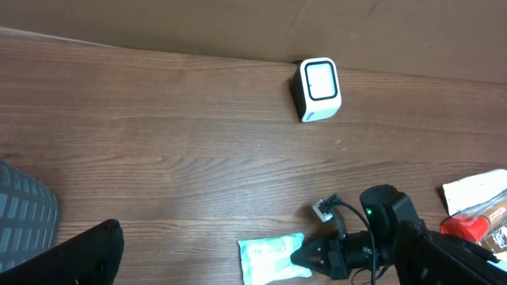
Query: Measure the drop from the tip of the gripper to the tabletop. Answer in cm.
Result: approximately 42.3 cm
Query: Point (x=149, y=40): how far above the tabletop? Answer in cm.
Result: approximately 2.2 cm
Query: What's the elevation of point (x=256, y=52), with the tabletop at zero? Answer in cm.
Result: approximately 2.2 cm
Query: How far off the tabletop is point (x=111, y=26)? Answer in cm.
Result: approximately 4.8 cm
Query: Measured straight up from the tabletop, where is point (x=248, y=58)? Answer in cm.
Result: approximately 0.0 cm
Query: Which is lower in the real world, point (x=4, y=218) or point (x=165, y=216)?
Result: point (x=165, y=216)
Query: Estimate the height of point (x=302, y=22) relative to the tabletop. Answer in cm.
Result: approximately 12.8 cm
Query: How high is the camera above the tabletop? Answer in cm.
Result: approximately 52.2 cm
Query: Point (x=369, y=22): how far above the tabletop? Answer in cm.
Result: approximately 15.4 cm
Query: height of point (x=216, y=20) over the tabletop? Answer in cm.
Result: approximately 10.2 cm
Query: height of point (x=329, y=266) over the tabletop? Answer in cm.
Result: approximately 8.3 cm
